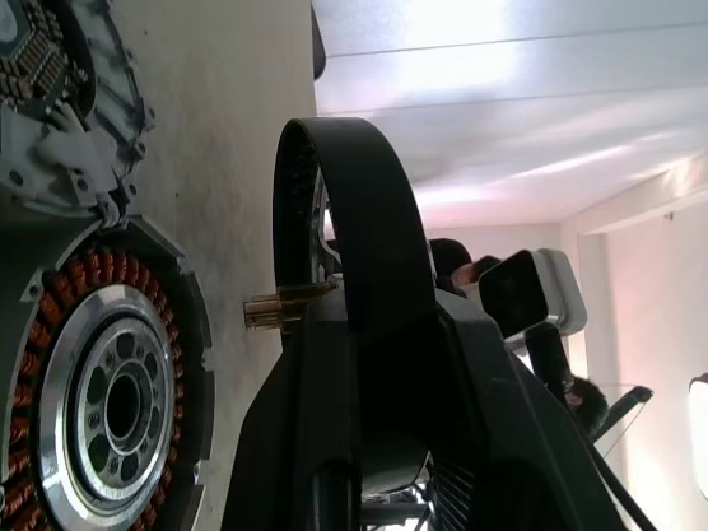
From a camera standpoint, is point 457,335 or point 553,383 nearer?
point 457,335

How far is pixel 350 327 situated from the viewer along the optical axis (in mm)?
74

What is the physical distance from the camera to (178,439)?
154 millimetres

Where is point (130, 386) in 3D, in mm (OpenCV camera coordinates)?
(-57, 31, 127)

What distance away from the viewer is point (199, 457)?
155mm

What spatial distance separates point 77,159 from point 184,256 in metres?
0.05

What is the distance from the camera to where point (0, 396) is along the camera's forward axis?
78mm

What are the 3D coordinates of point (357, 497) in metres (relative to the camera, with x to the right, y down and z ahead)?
(0.000, 0.028, 0.060)

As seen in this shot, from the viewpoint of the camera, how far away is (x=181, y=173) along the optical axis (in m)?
0.23

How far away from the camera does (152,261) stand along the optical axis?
14.2cm

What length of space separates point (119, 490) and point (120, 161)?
77mm

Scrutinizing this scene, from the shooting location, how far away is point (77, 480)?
10.0 cm

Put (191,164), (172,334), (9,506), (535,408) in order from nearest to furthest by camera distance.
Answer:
(535,408), (9,506), (172,334), (191,164)

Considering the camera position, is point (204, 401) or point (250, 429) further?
point (204, 401)

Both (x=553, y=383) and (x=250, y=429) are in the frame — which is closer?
(x=250, y=429)

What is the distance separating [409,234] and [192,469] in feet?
0.37

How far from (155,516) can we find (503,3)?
112.1cm

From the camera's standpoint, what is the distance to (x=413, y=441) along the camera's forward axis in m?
0.08

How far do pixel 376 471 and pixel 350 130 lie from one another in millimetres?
58

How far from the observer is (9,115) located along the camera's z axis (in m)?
0.09

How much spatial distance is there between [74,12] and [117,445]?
104 millimetres

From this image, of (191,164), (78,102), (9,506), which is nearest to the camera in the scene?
(9,506)

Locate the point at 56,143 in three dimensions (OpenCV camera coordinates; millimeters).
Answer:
(-58, -24, 96)
